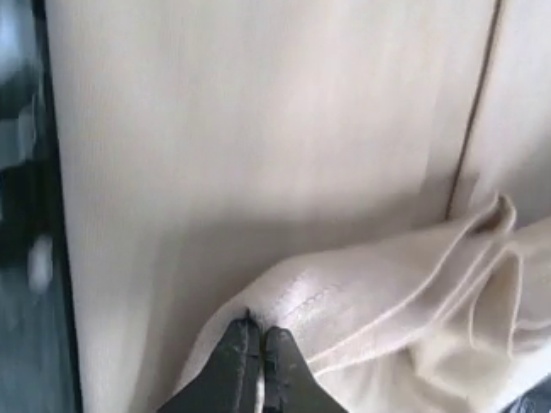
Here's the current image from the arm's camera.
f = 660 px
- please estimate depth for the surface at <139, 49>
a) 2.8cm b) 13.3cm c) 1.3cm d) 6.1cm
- b) 13.3cm
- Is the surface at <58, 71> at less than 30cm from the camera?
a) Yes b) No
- a) Yes
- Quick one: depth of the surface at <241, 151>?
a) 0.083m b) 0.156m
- b) 0.156m
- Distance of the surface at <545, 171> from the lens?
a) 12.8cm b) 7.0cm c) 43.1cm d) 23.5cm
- d) 23.5cm
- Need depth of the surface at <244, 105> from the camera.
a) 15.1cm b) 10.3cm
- a) 15.1cm
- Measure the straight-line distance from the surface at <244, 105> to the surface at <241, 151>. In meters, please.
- 0.011m
